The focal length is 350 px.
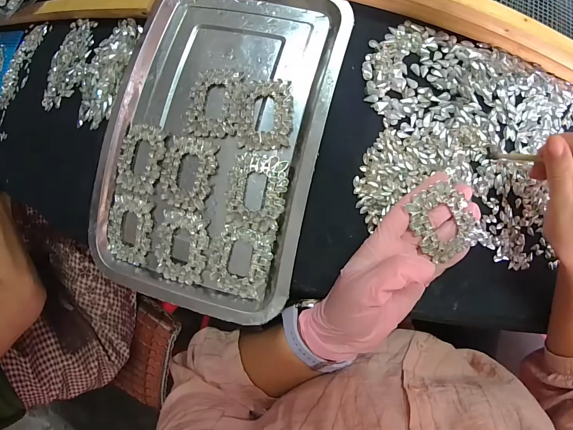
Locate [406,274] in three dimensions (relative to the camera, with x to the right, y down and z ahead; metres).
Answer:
(0.075, 0.039, 0.209)

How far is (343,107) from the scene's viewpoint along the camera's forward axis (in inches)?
11.11

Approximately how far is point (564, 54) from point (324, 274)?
31.1 centimetres

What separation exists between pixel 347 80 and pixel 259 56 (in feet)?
0.275

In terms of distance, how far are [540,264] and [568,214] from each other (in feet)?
0.374

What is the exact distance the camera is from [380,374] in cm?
27.8

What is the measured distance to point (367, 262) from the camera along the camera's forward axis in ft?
0.760

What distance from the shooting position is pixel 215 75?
28.6cm

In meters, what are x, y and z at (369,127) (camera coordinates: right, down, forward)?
(0.069, -0.074, 0.280)

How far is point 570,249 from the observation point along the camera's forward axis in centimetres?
18.3

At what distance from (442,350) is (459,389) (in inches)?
2.86

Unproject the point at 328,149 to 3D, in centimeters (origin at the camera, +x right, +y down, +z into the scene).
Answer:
(3.5, -5.4, 28.4)

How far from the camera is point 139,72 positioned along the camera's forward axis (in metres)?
0.296

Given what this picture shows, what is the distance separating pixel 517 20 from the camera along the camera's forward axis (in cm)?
21.9

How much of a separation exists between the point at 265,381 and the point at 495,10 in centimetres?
39.4

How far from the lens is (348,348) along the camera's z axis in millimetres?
251

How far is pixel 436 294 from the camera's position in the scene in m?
0.279

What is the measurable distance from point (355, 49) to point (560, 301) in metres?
0.294
